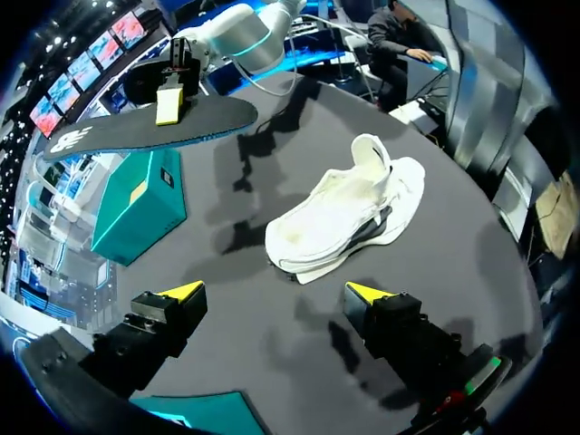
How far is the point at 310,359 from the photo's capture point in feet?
0.754

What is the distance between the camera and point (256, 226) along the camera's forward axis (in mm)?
368

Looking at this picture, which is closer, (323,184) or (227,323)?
(323,184)

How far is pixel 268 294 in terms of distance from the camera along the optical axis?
298mm

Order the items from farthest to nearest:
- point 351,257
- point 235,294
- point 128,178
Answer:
point 128,178
point 235,294
point 351,257

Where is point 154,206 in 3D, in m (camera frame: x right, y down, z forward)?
(-0.290, -0.024, 0.358)

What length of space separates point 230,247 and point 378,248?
0.884ft

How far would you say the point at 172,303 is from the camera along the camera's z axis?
0.213 feet

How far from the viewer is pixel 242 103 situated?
172mm

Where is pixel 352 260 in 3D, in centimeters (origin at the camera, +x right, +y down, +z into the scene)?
(10.7, 6.9, 28.6)

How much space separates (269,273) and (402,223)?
0.764 ft

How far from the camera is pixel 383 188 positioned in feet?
0.619

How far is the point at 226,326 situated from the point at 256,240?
0.171 m

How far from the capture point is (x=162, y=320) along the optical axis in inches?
2.19

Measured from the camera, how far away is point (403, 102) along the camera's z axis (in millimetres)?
1049

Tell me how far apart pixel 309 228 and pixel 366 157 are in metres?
0.115

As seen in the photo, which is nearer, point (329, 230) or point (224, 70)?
point (329, 230)

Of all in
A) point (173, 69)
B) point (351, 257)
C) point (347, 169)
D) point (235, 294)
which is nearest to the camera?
point (173, 69)

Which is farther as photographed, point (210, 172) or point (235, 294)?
point (210, 172)

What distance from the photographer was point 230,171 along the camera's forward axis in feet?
1.541

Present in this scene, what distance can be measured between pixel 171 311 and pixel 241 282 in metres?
0.273

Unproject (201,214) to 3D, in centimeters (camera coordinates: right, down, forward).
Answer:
(-19.7, -0.7, 42.9)

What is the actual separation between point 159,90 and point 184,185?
0.423 m
